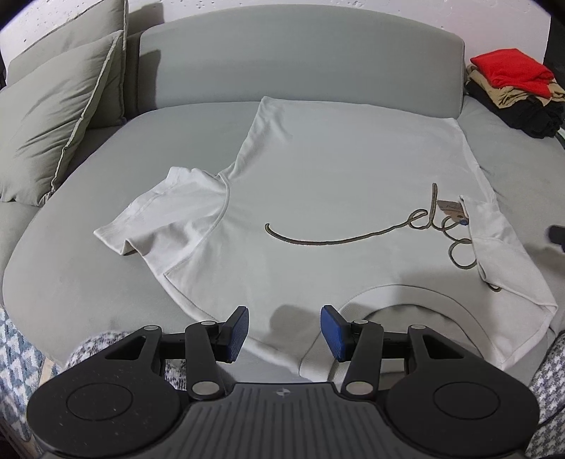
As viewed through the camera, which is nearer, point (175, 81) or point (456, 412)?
point (456, 412)

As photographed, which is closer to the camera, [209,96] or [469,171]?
[469,171]

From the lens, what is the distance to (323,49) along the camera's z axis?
44.5cm

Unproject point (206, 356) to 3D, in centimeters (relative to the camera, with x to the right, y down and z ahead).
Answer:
(-2.7, 3.3, 7.7)

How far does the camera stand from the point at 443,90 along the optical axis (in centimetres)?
43.8

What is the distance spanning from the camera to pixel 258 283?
212 millimetres

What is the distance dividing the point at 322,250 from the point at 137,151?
393 millimetres

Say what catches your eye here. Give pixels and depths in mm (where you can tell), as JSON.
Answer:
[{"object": "patterned rug", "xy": [18, 353]}, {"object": "white T-shirt", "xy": [318, 177], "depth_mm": 316}, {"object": "sofa backrest", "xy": [300, 64], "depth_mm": 470}]

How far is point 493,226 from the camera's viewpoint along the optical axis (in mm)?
258

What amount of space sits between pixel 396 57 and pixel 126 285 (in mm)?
637

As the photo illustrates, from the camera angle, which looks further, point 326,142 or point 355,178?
point 326,142

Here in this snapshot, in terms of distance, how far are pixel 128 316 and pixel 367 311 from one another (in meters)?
0.200

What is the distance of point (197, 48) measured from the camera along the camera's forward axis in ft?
1.532

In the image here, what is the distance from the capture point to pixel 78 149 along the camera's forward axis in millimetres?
442

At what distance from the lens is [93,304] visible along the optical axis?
0.202 m

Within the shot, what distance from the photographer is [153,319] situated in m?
0.195

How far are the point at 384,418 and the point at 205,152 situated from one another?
0.403 metres

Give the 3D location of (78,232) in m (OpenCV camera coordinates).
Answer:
(-0.285, -0.029, 0.271)
